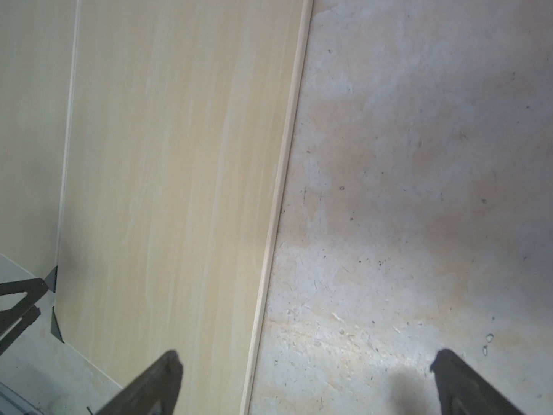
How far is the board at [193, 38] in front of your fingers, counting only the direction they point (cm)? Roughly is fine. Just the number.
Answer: 19
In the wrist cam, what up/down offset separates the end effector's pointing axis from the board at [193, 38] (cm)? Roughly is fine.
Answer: up: 11
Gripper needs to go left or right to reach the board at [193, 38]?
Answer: left
